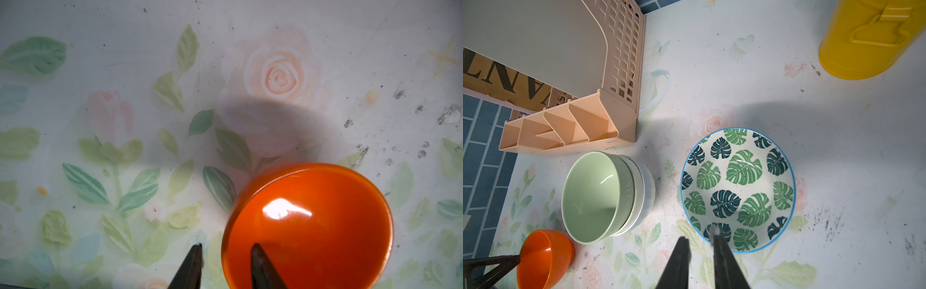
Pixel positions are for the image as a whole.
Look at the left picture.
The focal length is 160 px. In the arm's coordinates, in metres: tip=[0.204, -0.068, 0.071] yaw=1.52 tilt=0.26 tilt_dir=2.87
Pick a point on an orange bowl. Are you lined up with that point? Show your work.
Orange bowl: pixel (312, 225)
Where the gripper would land: (227, 242)
Offset right in the picture: about 0.073 m
Offset up in the picture: about -0.015 m (as if seen from straight overhead; perspective puts the point's pixel above the landing spot)
Picture right, in the arm's axes = (cos(yaw), sin(yaw)) = (cos(1.52), sin(1.52)) = (0.051, 0.999)
Picture up, in the arm's axes = (-sin(yaw), cos(yaw)) = (-0.999, 0.051)
Move = offset right * picture right + offset up * picture up = 0.073 * (0.051, 0.999) + (-0.015) * (-0.999, 0.051) = (0.019, 0.072) m
New position = tip + move = (0.204, -0.068) + (0.019, 0.072) = (0.223, 0.004) m
Length of the move = sqrt(0.019^2 + 0.072^2) = 0.074 m
Lined up (within 0.02 m)? 0.074 >= 0.02, so no
